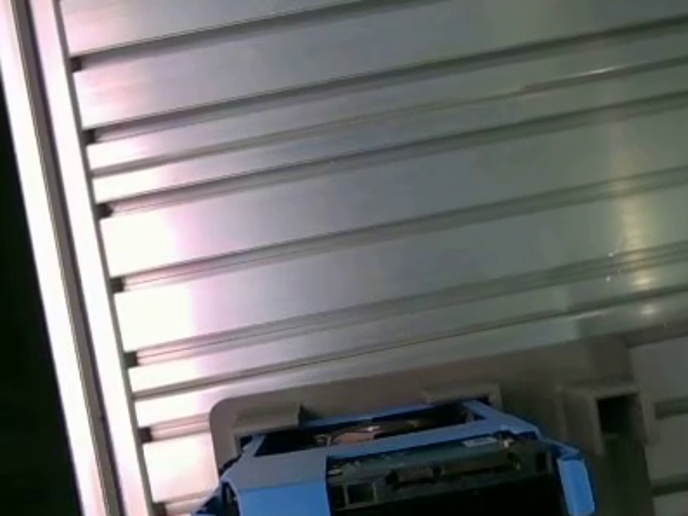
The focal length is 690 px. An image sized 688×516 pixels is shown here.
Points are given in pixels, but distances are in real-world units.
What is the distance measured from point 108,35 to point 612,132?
10.69 inches

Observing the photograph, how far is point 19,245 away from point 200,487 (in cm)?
98.3

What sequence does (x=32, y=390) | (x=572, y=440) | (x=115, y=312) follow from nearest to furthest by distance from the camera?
(x=572, y=440) → (x=115, y=312) → (x=32, y=390)

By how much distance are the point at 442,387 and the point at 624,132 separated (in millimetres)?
166

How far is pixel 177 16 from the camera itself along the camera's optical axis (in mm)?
368

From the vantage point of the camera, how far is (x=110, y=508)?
344 millimetres

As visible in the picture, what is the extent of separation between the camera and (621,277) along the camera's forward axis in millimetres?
362

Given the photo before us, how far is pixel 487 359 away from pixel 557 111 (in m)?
0.136

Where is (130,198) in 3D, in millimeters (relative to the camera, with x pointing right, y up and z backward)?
(-112, 31, -360)

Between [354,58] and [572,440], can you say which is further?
[354,58]

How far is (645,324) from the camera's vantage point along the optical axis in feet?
1.182

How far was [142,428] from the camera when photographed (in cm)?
35.1

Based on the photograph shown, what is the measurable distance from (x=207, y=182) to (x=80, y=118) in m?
0.076

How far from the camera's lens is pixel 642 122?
0.369 meters

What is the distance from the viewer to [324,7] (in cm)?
37.0

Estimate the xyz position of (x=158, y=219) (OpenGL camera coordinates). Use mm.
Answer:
(-97, 20, -359)

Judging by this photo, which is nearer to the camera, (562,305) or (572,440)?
(572,440)

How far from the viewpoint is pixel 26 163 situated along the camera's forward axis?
358mm

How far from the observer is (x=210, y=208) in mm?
360

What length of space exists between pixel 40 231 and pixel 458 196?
0.718ft

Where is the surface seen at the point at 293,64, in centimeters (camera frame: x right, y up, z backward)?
(-2.7, 10.1, -36.7)

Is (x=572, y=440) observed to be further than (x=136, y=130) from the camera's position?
No

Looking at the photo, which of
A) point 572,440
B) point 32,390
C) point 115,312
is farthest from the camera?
point 32,390
